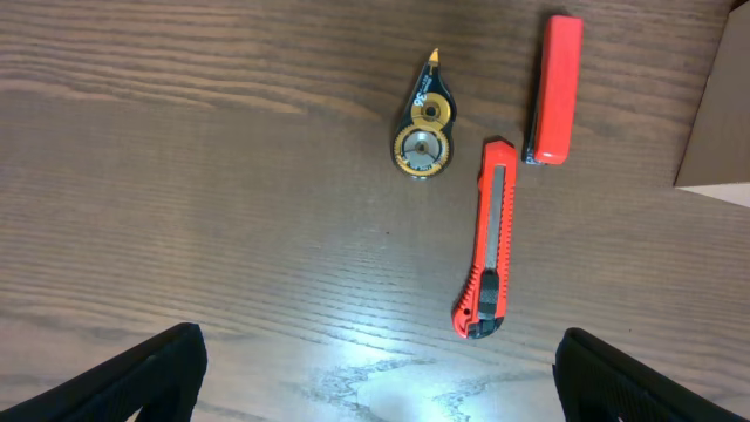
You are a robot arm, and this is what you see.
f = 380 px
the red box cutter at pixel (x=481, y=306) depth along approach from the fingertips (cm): 15.2
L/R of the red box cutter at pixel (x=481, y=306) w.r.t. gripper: right
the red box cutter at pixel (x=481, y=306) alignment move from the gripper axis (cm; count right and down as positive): [7.7, 11.5]
